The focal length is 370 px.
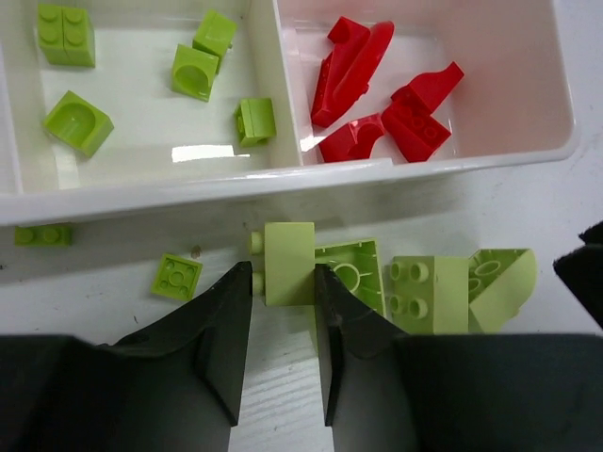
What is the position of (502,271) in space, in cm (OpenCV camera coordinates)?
(9.4, 1.9, 17.4)

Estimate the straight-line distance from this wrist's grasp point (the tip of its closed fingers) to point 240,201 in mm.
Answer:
40

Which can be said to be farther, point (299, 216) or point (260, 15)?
point (299, 216)

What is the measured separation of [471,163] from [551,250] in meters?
0.137

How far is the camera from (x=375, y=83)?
0.190 metres

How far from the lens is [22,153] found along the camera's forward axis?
0.109m

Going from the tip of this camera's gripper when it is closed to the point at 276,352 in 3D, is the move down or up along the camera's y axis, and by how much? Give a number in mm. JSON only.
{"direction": "down", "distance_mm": 39}

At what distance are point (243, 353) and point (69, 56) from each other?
0.130m

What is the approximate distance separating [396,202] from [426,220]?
0.021 m

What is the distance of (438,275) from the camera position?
160 mm

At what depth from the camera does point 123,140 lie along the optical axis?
0.147m

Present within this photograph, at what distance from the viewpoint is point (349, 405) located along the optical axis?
7.7 cm

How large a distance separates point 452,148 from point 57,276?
19.9cm

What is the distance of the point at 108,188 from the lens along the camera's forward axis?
0.301 ft

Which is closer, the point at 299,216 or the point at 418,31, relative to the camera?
the point at 299,216

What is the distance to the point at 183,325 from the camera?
0.084m

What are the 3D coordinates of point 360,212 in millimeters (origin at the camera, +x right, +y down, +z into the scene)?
(28, -10, 185)

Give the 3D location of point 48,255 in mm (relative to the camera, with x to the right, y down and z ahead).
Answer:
(-98, 9, 140)

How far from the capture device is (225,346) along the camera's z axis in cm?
10.6

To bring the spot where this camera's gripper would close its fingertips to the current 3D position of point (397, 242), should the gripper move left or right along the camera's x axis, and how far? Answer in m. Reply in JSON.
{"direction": "right", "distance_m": 0.054}

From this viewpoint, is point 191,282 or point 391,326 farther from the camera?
point 191,282

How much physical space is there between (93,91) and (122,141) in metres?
0.022

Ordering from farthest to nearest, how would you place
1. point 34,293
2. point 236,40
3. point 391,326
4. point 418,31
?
point 418,31 > point 236,40 > point 34,293 > point 391,326

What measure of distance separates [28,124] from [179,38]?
7.1 centimetres

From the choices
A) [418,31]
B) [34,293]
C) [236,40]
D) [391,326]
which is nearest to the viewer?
[391,326]

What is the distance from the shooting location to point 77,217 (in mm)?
91

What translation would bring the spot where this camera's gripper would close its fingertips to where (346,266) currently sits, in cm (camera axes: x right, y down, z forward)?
(2.4, -0.2, 0.7)
